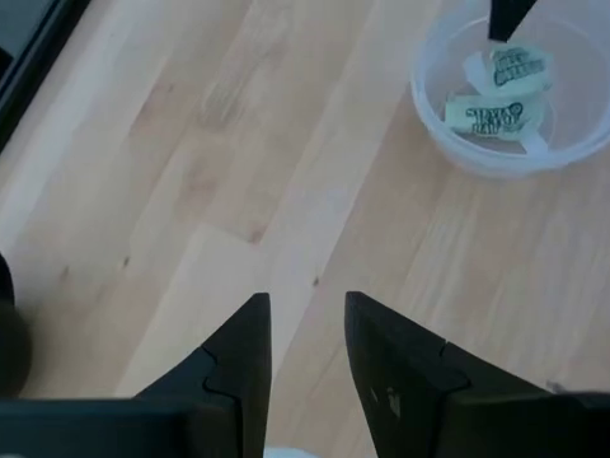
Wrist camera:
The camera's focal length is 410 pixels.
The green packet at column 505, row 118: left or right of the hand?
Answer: That's right.
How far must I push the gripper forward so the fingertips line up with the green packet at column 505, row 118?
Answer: Approximately 6.2in.
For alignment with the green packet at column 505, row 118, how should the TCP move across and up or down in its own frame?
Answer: Move 5.2in right and 1.4in up.
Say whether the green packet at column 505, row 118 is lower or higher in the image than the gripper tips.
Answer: The green packet at column 505, row 118 is higher in the image.
